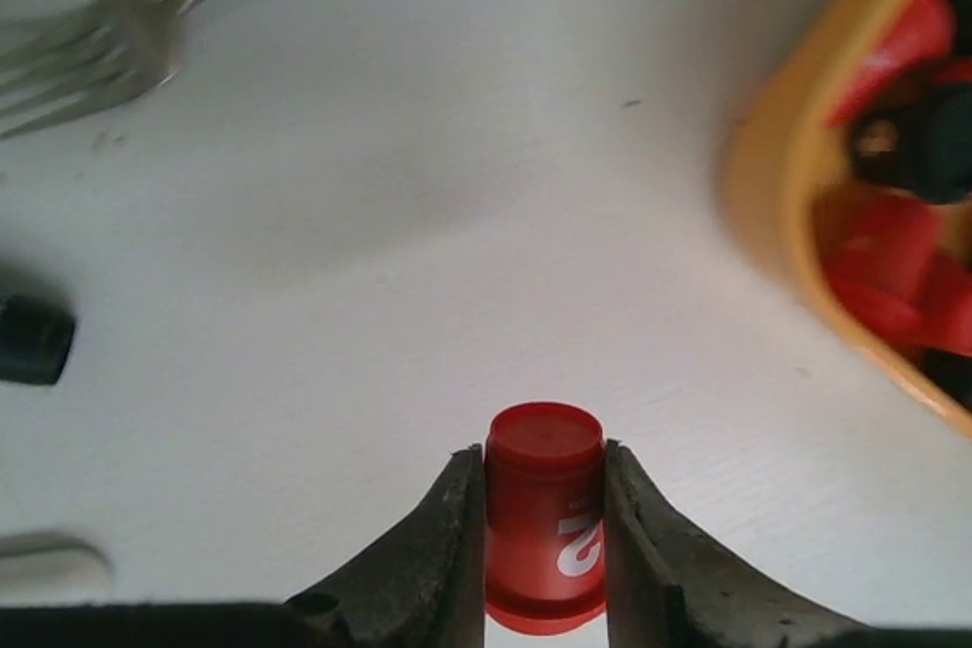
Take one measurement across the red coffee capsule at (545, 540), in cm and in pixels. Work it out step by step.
Real size ≈ 4.8 cm
Edge pixels: (545, 403), (545, 634)
Size in pixels = 634 - 403 = 231 px
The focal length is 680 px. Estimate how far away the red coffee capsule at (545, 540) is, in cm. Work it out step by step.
Distance = focal length · real size / size in pixels = 680 · 4.8 / 231 = 14.1 cm
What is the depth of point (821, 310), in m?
0.184
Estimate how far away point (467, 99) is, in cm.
21.4
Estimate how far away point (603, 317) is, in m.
0.243
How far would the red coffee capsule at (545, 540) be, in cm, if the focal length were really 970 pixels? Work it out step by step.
Distance = focal length · real size / size in pixels = 970 · 4.8 / 231 = 20.2 cm
